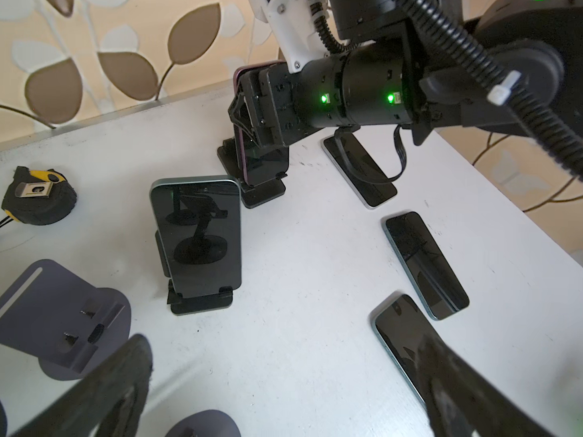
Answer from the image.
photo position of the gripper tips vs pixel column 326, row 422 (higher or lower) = higher
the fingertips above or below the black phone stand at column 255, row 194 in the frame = below
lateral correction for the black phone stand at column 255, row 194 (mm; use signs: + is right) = -40
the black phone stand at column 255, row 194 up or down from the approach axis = down
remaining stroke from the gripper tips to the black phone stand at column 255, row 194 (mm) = 299
